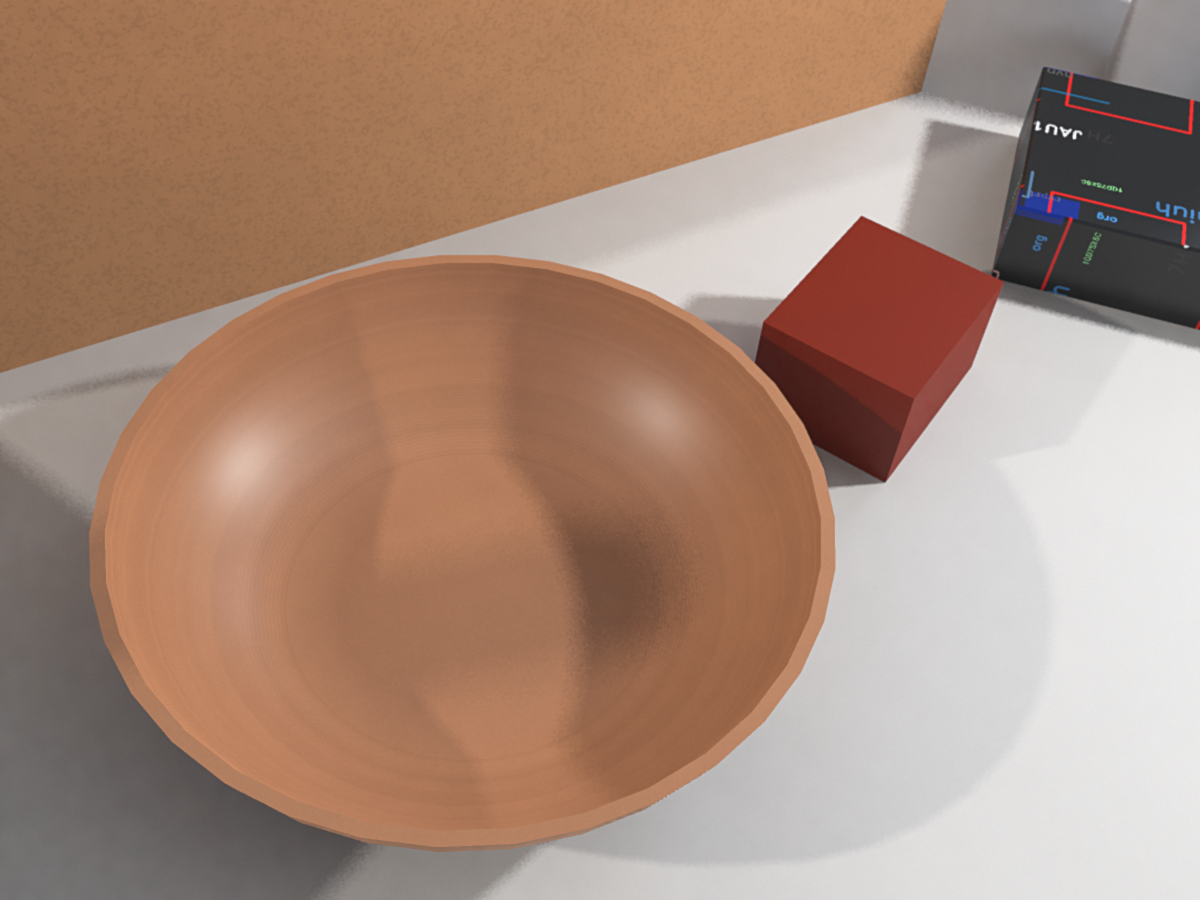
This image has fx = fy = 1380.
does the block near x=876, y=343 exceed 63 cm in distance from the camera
No.
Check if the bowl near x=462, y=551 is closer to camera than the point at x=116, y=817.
No.
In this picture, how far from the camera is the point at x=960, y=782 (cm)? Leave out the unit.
29.6
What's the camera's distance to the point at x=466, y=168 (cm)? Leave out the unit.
38.5
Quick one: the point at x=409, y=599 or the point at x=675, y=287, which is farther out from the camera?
point at x=675, y=287
